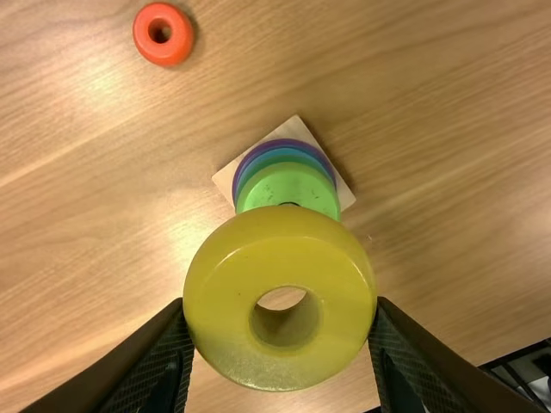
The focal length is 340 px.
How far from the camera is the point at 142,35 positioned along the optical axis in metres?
0.243

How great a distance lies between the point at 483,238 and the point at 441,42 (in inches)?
6.73

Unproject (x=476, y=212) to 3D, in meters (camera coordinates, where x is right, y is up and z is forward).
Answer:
(0.173, -0.007, 0.292)

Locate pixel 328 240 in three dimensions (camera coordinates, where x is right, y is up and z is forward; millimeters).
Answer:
(11, -8, 71)

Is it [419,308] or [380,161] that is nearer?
[380,161]

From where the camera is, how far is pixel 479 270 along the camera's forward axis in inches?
11.92

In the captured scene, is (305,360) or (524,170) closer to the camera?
(305,360)

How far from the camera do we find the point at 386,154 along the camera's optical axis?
11.08 inches

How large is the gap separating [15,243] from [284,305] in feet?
0.797

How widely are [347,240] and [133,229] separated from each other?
0.259 meters

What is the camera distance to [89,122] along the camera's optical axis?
27.3cm

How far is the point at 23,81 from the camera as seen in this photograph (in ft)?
0.871

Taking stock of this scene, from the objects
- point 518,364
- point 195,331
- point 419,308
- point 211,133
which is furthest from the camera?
point 518,364

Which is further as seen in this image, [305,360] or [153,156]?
[153,156]

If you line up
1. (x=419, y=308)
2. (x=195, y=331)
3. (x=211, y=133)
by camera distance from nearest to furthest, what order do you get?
(x=195, y=331)
(x=211, y=133)
(x=419, y=308)

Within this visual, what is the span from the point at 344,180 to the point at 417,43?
122 mm

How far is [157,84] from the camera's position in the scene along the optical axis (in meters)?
0.268

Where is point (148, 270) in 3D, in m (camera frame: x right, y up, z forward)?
(-0.116, -0.059, 0.299)

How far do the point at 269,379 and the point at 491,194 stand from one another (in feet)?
0.938

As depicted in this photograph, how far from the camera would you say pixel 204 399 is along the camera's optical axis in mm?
325

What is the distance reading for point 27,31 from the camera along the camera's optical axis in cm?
25.8

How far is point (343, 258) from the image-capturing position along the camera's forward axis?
72 millimetres
